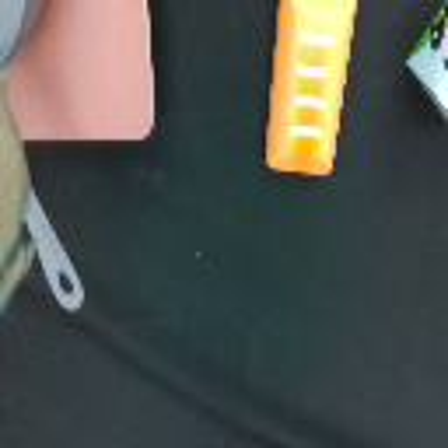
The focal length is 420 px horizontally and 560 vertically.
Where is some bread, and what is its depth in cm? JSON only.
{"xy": [313, 89], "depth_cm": 28.6}
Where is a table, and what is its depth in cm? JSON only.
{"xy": [229, 299], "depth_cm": 36.2}
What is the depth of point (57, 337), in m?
0.370
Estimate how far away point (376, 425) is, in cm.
40.3
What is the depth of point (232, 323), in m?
0.369
